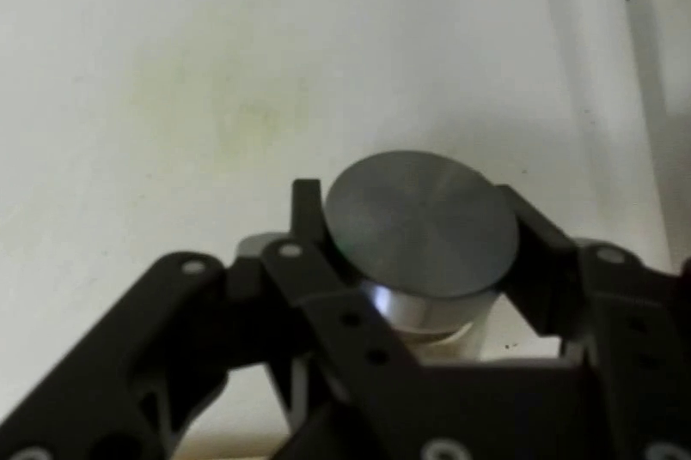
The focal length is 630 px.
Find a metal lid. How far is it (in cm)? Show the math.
Pixel: (423, 220)
Edge pixels: (376, 154), (482, 315)
Size in the image = √((482 − 376)² + (315 − 154)²) = 193 px
Real size ≈ 4.4 cm
Depth = focal length × real size / size in the image = 630 × 4.4 / 193 = 14.4 cm
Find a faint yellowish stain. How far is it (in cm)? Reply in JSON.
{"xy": [247, 122], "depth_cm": 19.4}
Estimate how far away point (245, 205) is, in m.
0.210
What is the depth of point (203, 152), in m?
0.197
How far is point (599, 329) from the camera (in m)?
0.094
